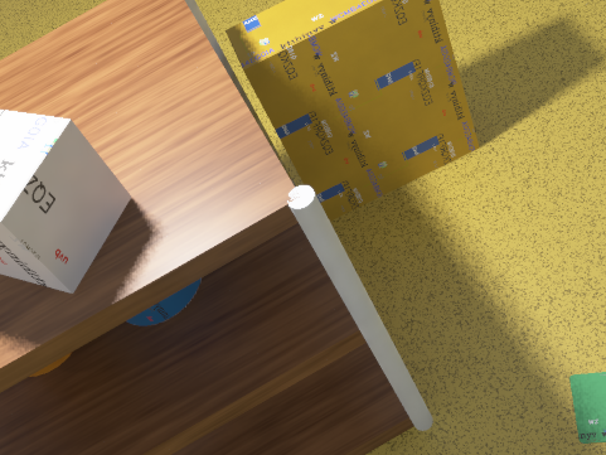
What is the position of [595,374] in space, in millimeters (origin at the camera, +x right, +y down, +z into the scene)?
(222, 112, 676)

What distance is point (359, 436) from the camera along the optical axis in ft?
2.269

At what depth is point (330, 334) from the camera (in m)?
0.583

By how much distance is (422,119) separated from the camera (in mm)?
782

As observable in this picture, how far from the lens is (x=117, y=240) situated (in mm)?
495

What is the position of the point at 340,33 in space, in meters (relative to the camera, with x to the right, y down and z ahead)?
(0.030, -0.154, 0.683)

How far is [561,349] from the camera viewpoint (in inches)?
27.45

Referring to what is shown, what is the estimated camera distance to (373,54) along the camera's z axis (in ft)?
2.329

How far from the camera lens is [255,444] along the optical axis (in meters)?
0.717

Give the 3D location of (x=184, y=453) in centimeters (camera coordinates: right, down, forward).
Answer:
(-9.8, 18.6, 73.3)

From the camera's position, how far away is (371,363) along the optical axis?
0.724m

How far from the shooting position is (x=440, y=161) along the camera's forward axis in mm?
832
